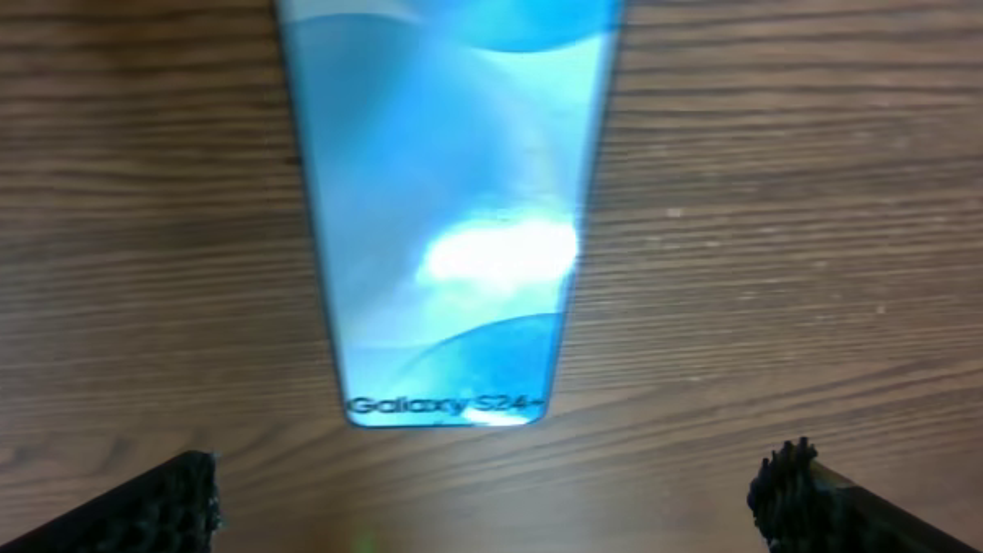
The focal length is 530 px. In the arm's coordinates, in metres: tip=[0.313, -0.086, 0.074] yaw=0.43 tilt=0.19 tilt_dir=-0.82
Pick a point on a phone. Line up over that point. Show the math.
Phone: pixel (445, 212)
Where the gripper would land: (455, 259)
Gap right in the image: about -0.003 m
Gap up in the image: about 0.016 m
Image right, in the arm's axes = (cos(yaw), sin(yaw)) = (cos(0.43), sin(0.43)) = (0.909, 0.417)
Image up, in the arm's axes = (-sin(yaw), cos(yaw)) = (-0.417, 0.909)
Move = gap right * image right + gap up * image up = -0.003 * (0.909, 0.417) + 0.016 * (-0.417, 0.909) = (-0.009, 0.013) m
Goal = tip + move = (0.313, -0.086) + (-0.009, 0.013) = (0.304, -0.073) m
Length of the move = sqrt((-0.009)^2 + 0.013^2) = 0.016 m
Already lined up (within 0.02 m)? 0.016 < 0.02, so yes
